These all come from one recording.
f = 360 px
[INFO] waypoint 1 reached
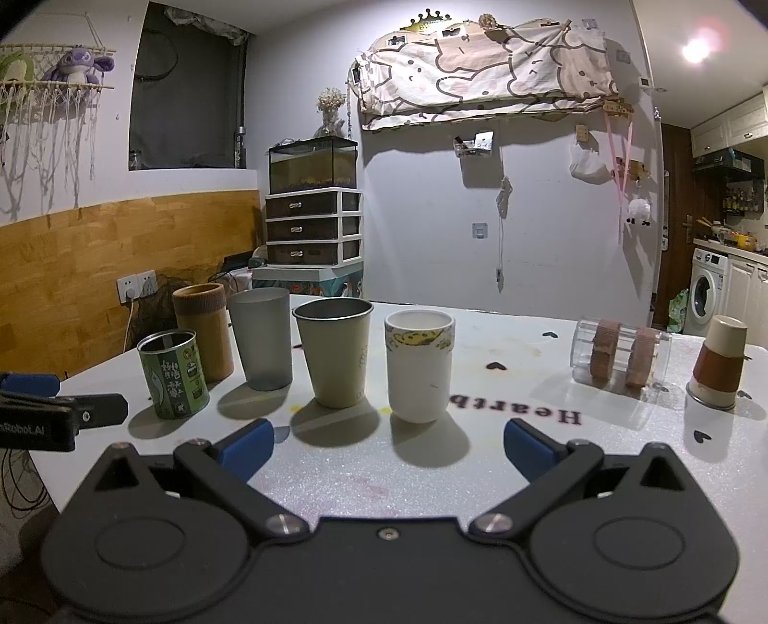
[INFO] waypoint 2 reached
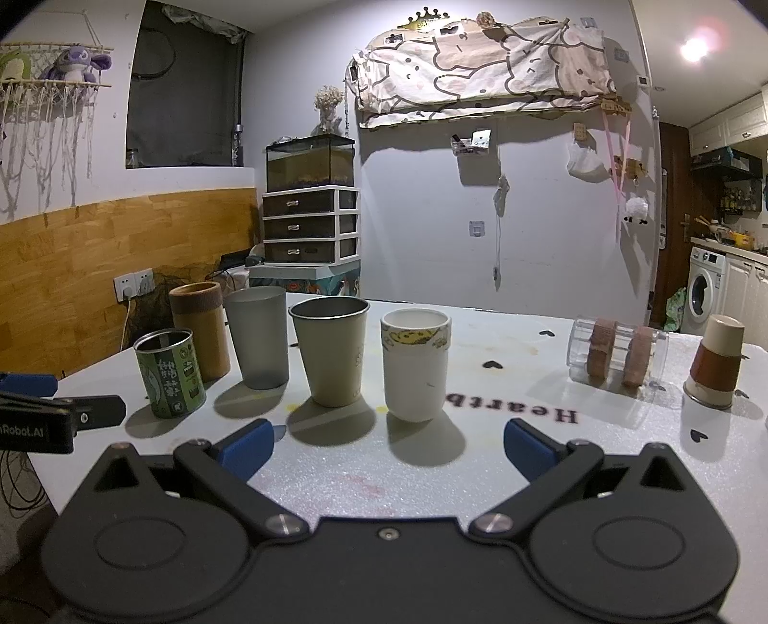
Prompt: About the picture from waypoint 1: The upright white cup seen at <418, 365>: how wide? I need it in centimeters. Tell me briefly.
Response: The upright white cup seen at <418, 365> is approximately 5.9 centimetres in width.

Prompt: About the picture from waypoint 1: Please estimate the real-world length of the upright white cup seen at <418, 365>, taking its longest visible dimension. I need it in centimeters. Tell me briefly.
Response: Measured end to end, the upright white cup seen at <418, 365> is approximately 11.0 centimetres.

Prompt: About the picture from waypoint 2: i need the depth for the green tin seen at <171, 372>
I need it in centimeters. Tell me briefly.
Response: Measured from the camera, the green tin seen at <171, 372> is 32.2 centimetres away.

